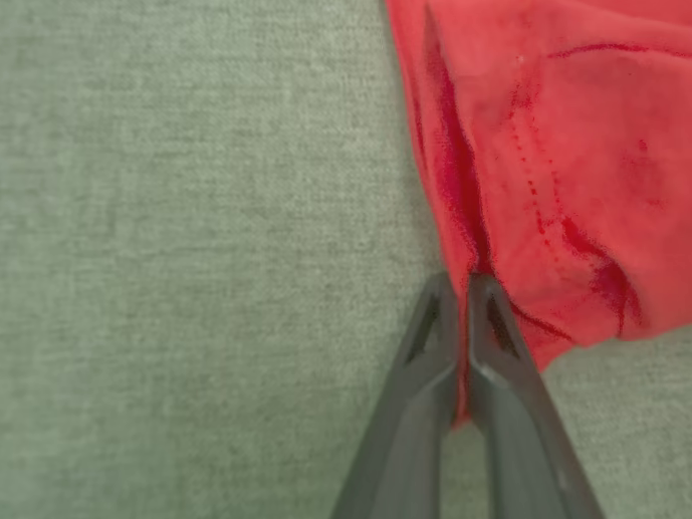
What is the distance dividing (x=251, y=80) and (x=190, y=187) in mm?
27

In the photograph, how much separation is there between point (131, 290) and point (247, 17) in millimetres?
65

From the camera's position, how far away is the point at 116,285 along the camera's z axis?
0.098 metres

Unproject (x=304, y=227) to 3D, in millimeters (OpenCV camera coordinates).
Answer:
(-8, -6, 101)

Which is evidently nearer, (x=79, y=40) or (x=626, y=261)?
(x=626, y=261)

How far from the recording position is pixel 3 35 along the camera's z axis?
0.374 feet

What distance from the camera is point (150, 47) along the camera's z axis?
0.371ft

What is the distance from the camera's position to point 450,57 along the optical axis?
4.19 inches

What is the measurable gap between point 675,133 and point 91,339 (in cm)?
12.8

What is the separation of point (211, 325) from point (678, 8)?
0.470ft

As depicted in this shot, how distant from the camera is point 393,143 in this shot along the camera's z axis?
10.7 cm

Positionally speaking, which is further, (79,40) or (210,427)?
(79,40)

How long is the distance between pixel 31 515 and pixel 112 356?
0.029 m

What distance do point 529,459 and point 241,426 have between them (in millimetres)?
53

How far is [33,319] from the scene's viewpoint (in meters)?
0.097

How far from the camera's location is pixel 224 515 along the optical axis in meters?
0.088

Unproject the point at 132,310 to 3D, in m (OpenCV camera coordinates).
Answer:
(-0.038, 0.009, 0.097)

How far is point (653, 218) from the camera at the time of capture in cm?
9.6

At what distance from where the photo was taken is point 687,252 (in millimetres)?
93

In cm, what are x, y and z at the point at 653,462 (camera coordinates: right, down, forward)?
(6.3, 4.2, 8.8)
